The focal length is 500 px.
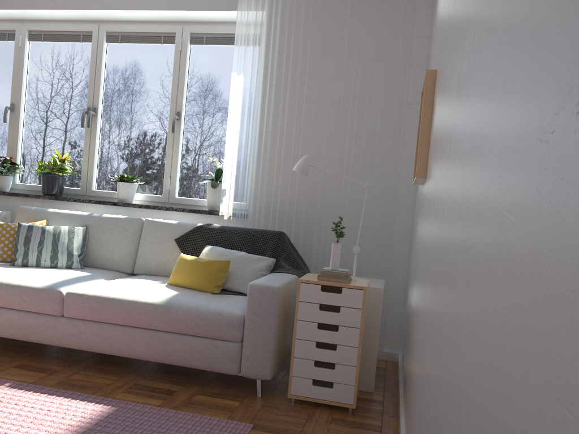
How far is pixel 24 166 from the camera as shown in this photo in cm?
444

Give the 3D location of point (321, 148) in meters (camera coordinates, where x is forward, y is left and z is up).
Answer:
(3.55, -0.23, 0.55)

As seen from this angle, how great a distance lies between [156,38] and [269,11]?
42.8 inches

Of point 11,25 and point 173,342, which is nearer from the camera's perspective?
point 173,342

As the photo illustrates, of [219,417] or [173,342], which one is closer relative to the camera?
[219,417]

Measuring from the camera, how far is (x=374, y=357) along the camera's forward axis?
2.84 metres

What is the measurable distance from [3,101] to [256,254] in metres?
2.91

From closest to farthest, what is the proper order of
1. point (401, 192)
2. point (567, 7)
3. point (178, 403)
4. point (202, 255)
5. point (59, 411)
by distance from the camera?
point (567, 7)
point (59, 411)
point (178, 403)
point (202, 255)
point (401, 192)

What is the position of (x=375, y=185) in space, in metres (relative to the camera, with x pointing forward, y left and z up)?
(3.51, -0.60, 0.28)

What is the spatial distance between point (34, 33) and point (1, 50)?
370 millimetres

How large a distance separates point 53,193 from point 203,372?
218cm

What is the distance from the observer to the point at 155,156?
418cm

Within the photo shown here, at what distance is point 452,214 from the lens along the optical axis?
1.15 metres

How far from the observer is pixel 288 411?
246 centimetres

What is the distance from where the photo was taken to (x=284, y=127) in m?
3.61

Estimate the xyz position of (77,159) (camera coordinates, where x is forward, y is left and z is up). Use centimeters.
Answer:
(433, 183, 58)

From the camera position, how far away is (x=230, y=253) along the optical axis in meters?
3.18

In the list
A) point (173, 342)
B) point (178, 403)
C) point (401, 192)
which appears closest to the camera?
point (178, 403)

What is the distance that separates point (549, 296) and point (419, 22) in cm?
348

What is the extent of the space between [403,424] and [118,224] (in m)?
2.36

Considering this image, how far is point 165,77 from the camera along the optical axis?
4156 mm

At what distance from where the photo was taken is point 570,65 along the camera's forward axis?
40 centimetres
